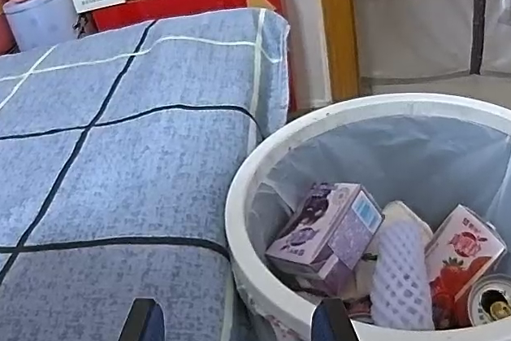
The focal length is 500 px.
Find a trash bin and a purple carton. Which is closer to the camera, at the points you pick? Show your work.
Trash bin: pixel (413, 339), depth ≈ 21.2 cm
Purple carton: pixel (323, 229), depth ≈ 33.4 cm
Depths: 21.2 < 33.4
Answer: trash bin
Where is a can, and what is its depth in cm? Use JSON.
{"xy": [502, 300], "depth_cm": 26.3}
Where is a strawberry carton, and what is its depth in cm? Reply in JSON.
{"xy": [465, 250], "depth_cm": 34.0}
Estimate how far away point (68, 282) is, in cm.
28.4
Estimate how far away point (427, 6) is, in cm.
131.0
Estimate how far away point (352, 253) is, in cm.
33.6
